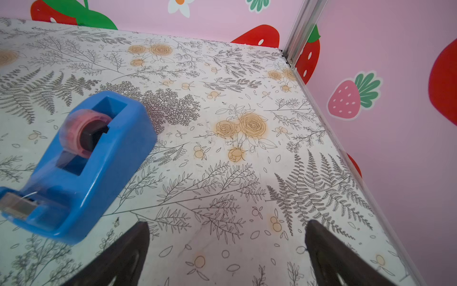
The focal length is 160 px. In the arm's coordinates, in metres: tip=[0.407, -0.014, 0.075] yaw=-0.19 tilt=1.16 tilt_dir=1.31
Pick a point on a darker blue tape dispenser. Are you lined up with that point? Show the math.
Darker blue tape dispenser: at (103, 141)
Where the gripper would land if lowered vertically: (214, 248)
Gap right in the image ~ -0.100 m
Gap up in the image ~ 0.061 m
Image right, in the arm's axes = (cos(yaw), sin(yaw)) = (cos(-0.19), sin(-0.19)) = (0.982, -0.189)
Image up, in the arm's axes = (-sin(yaw), cos(yaw)) = (0.189, 0.982)
Move = gap right * image right + gap up * image up = -0.100 * (0.982, -0.189) + 0.061 * (0.189, 0.982) = (-0.087, 0.079) m
New position = tip + move = (0.407, -0.014) + (-0.087, 0.079) = (0.320, 0.065) m
Distance to move = sqrt((-0.087)**2 + 0.079**2) = 0.118 m
Lined up (within 0.02 m)? 0.118 >= 0.02, so no
